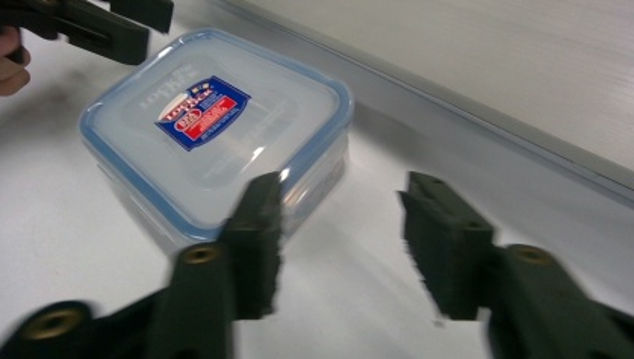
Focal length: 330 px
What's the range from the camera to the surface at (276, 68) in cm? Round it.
16 cm
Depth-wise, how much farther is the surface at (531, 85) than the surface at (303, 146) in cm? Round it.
3 cm
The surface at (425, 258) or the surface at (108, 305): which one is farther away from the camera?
The surface at (108, 305)
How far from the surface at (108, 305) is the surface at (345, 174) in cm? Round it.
14 cm
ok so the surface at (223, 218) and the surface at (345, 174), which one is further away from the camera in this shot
The surface at (345, 174)
